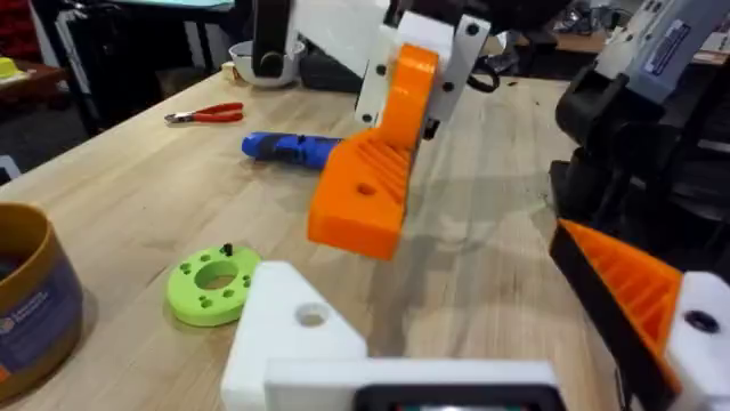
Q1. What is the distance between the camera and the small black screw near [225, 248] (centimetres)? Leave out the unit.
A1. 39.7

Q2. the depth at point [431, 121] (centimetres)? Leave out the unit.
A2. 30.0

Q3. Quick one: depth of the screwdriver near [291, 145] (centimetres)? Leave out the unit.
A3. 56.3

Q4. Point [216, 361] is it farther from camera than point [138, 107]?
A4. no

Q5. How distant is the screwdriver near [291, 145] from the small black screw near [225, 248] (centimetres)? Leave out the unit.
A5. 21.0

Q6. Distance from point [666, 46] to point [138, 107] (centimetres)? Leave out the unit.
A6. 282.0

Q7. What is the depth value of point [572, 333] (centimetres)? Leave out the unit.
A7. 34.7

